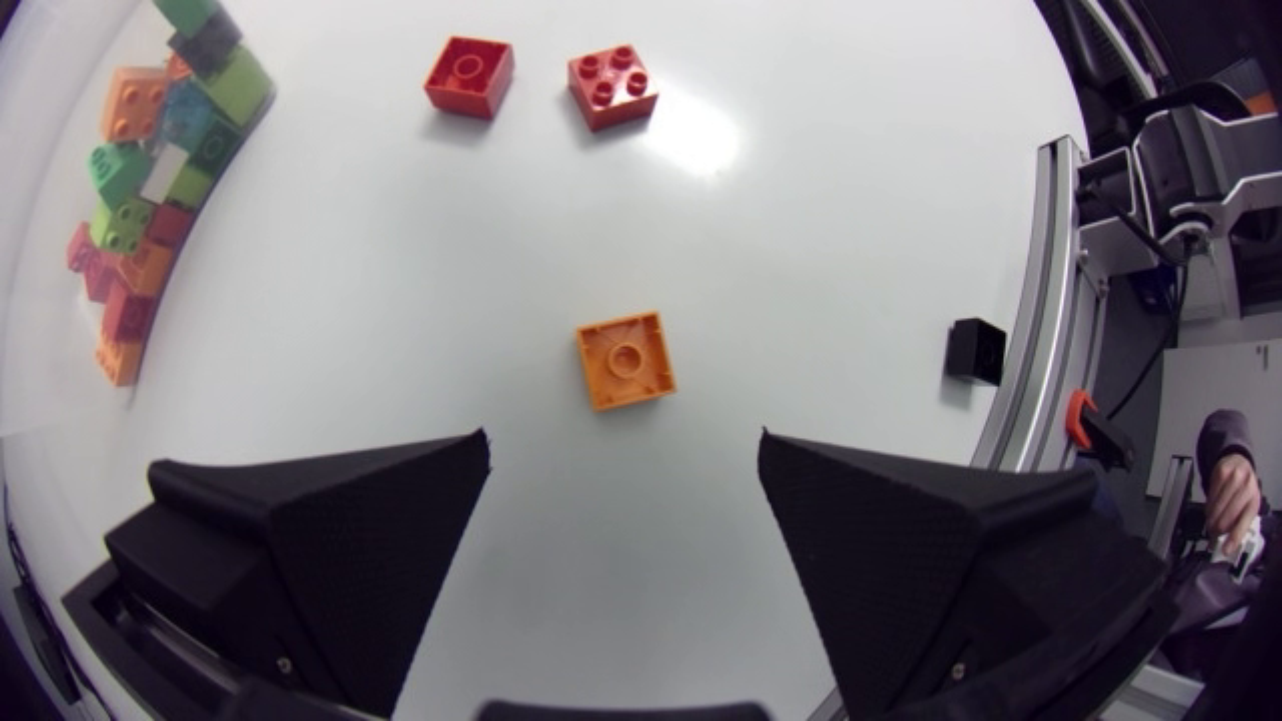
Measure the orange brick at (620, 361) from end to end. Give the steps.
Physical size: about 3.2 cm
Edges: (583, 371), (665, 351)
Size in the image = sqrt((665 - 583)^2 + (371 - 351)^2) = 84 px
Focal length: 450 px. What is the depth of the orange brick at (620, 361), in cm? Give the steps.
Distance = focal length * physical size / size in the image = 450 * 3.2 / 84 = 17.1 cm
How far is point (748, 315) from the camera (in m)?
0.20
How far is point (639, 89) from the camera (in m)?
0.18
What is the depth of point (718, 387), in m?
0.19
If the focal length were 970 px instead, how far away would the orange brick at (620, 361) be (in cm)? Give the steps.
Distance = focal length * physical size / size in the image = 970 * 3.2 / 84 = 37.0 cm
